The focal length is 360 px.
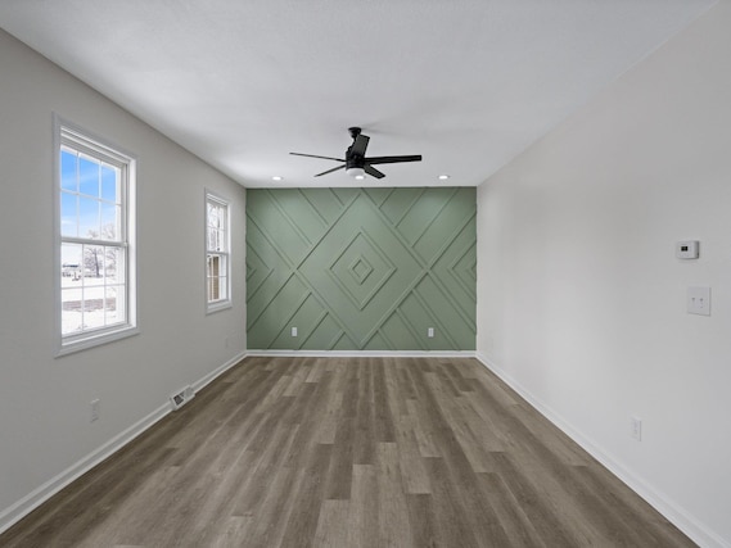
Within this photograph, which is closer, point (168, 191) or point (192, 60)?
point (192, 60)

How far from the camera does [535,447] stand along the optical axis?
2735 mm

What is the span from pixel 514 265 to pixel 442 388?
164 cm

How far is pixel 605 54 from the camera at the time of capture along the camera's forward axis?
6.92 feet

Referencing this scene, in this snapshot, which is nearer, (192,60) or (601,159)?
(192,60)

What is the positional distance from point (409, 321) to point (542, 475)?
10.8 ft

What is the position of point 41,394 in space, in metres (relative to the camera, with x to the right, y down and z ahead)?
(-1.91, 0.71, 2.07)

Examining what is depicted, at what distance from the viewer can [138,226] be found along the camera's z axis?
117 inches

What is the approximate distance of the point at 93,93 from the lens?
2.48 metres

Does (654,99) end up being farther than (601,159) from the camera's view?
No

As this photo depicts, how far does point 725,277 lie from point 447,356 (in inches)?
160

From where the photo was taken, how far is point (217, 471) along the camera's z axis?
7.79ft

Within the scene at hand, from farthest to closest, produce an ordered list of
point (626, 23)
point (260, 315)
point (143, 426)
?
1. point (260, 315)
2. point (143, 426)
3. point (626, 23)

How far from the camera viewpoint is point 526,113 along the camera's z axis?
289 cm

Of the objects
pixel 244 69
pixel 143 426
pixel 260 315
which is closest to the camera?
pixel 244 69

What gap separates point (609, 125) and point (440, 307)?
3.49 meters

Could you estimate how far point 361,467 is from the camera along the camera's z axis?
7.96 ft

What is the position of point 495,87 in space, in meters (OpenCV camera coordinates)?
(0.90, -1.29, 2.48)

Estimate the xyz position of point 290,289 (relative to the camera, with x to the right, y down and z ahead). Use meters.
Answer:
(-1.18, 0.24, 5.59)

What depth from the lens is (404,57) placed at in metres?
2.12

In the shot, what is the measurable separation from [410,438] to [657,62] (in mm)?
2954

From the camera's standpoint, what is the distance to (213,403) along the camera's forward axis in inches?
141

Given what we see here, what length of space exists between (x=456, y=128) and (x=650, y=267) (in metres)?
1.89
